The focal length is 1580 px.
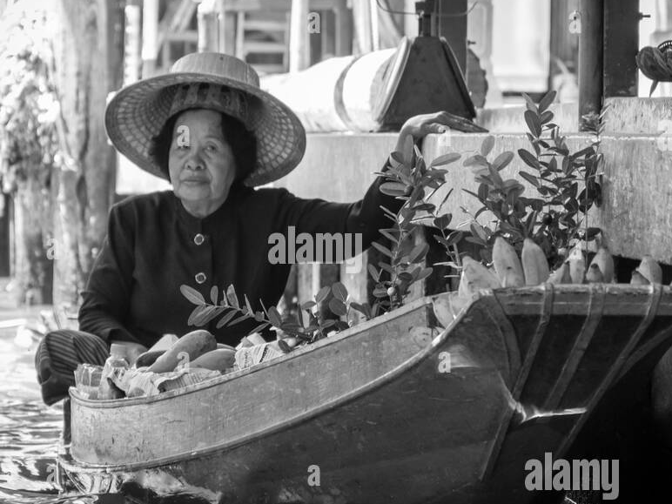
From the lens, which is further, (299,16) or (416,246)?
(299,16)

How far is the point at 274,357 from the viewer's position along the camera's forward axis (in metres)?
4.11

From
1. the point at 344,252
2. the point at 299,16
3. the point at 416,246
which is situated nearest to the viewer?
the point at 416,246

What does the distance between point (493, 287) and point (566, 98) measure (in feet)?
33.3

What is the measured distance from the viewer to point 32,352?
9.22m

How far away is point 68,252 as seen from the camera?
393 inches

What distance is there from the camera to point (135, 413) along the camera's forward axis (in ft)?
15.5

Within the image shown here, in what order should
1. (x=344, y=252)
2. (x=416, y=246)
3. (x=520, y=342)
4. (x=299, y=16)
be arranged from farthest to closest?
(x=299, y=16) → (x=344, y=252) → (x=416, y=246) → (x=520, y=342)

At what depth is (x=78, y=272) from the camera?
9.89 metres

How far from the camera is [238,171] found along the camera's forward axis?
5669 millimetres

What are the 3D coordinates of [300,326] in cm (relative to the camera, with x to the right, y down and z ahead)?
(-10, 21, 433)

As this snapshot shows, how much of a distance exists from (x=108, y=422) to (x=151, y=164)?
1.25 metres

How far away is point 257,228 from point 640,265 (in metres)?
2.06

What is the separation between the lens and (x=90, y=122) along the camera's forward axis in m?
10.0

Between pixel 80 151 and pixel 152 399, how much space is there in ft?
18.3

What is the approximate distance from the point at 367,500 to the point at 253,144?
1913mm

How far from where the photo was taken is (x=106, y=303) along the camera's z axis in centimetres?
541

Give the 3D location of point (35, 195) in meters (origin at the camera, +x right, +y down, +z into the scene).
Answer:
(-2.03, -0.38, 10.62)

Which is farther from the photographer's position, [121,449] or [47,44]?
[47,44]

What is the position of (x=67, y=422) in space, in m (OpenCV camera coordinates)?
(-0.98, 0.62, 5.74)

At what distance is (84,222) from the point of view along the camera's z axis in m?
10.00

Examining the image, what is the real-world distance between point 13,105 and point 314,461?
250 inches

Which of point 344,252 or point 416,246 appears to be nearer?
point 416,246
